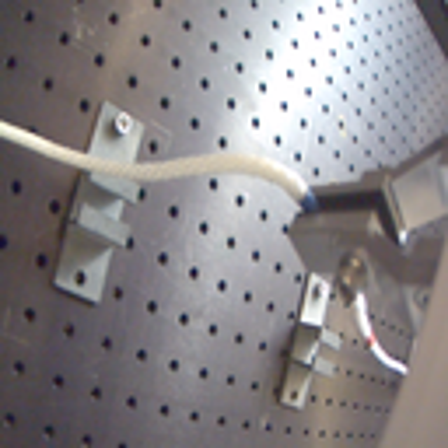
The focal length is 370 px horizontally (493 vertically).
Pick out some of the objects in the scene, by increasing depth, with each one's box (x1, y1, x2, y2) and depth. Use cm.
1. gray metal bracket: [52, 102, 144, 304], 18.1 cm
2. gray metal bracket: [280, 273, 340, 410], 29.7 cm

